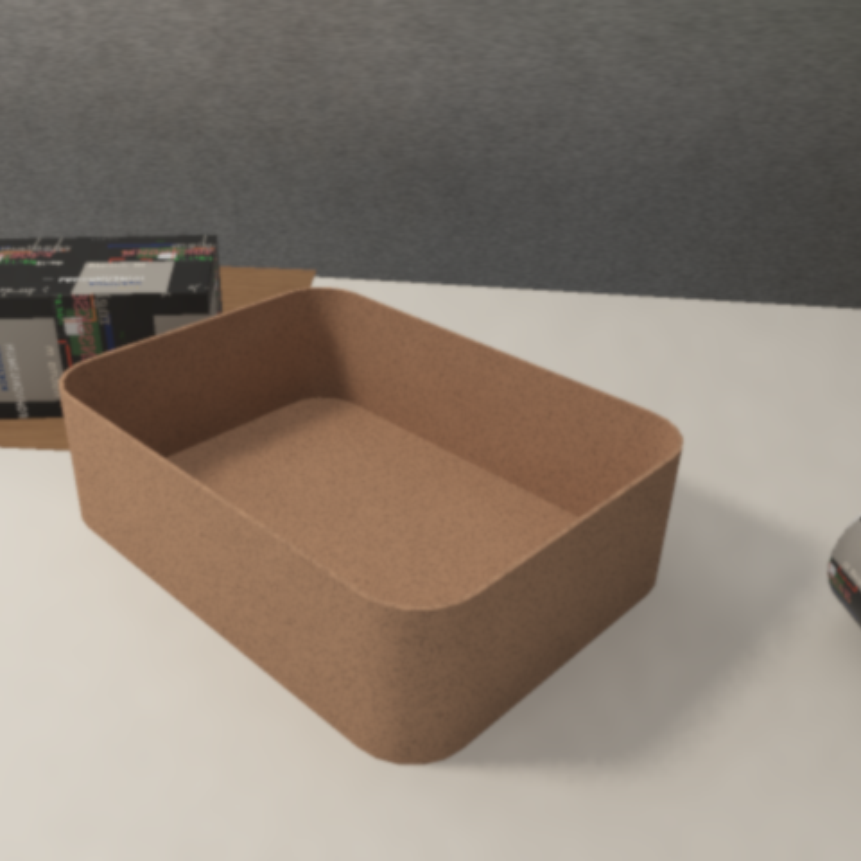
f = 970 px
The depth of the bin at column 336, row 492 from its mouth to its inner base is 8.0 cm.
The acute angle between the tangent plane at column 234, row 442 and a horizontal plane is 0°.
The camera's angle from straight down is 60°.
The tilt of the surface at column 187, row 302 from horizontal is 88°.
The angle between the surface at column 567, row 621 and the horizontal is 90°.
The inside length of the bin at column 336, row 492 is 27.3 cm.
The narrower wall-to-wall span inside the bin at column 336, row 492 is 20.0 cm.
